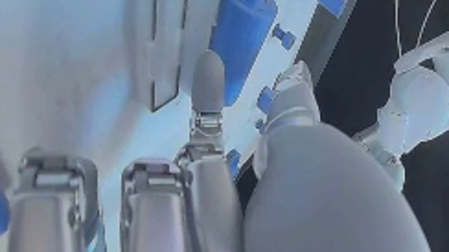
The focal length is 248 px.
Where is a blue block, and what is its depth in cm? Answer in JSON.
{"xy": [240, 32], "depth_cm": 11.8}
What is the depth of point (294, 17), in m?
0.25
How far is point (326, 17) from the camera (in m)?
0.41
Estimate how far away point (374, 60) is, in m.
0.64
